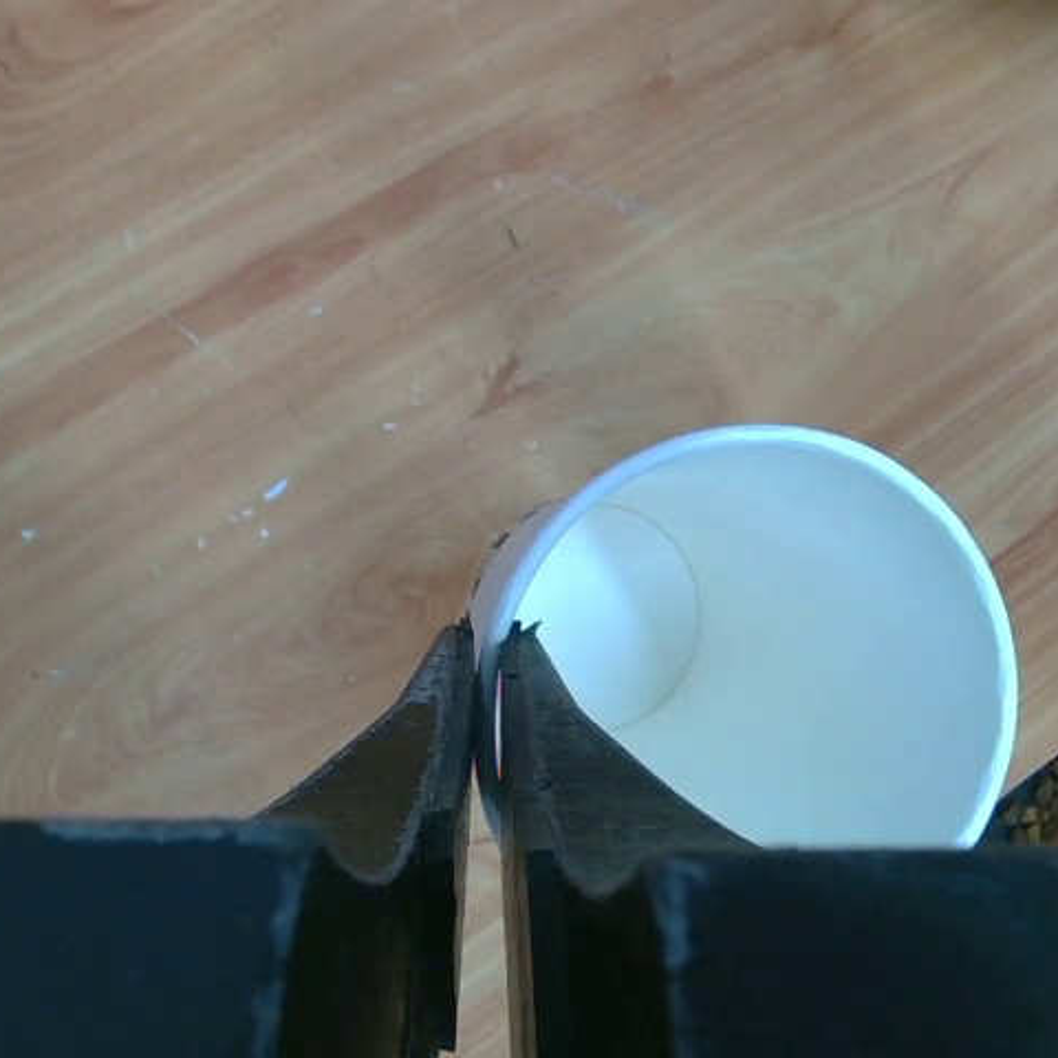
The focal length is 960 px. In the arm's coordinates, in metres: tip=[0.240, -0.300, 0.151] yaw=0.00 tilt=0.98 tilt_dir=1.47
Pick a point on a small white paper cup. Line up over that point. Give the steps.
Small white paper cup: at (757, 589)
Going straight down, the gripper lands at: (420, 632)
Error right in the image ≈ 0.059 m
Error up in the image ≈ 0.011 m
Image right, in the arm's axes = (cos(yaw), sin(yaw)) = (cos(0.00), sin(0.00)) = (1.000, 0.000)
Image up, in the arm's axes = (-sin(yaw), cos(yaw)) = (0.000, 1.000)
Move = error right × image right + error up × image up = 0.059 × (1.000, 0.000) + 0.011 × (0.000, 1.000) = (0.059, 0.011) m
Goal = tip + move = (0.240, -0.300) + (0.059, 0.011) = (0.299, -0.289) m
Distance to move = √(0.059² + 0.011²) = 0.060 m
Already lined up (within 0.02 m)? 0.060 ≥ 0.02, so no
